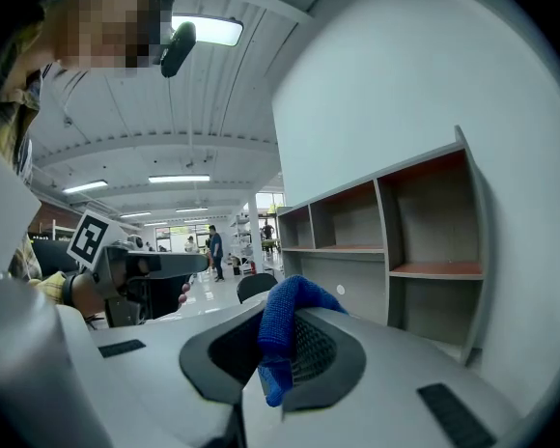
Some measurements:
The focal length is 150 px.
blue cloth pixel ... [285, 337]
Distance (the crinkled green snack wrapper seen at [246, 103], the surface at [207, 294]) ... crinkled green snack wrapper not visible
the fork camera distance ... not in this picture
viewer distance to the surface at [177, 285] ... 0.19 metres
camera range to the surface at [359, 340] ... 0.05 metres
